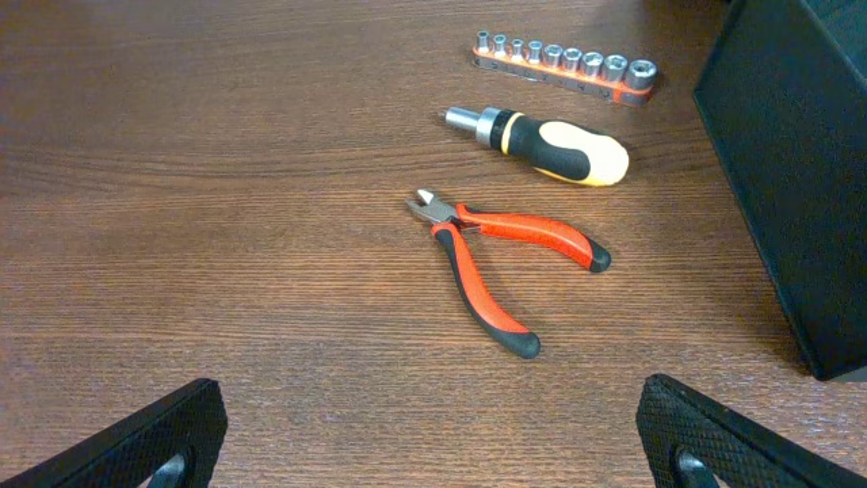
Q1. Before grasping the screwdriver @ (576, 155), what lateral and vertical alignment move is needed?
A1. right by 2.9 inches and up by 0.6 inches

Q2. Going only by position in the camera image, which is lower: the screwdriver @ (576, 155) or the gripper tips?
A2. the gripper tips

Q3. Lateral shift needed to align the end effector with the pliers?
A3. right by 2.2 inches

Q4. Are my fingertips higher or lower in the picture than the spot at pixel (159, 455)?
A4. higher

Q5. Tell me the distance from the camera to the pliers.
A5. ~8.7 inches

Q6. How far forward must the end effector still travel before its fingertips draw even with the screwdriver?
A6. ~6.1 inches

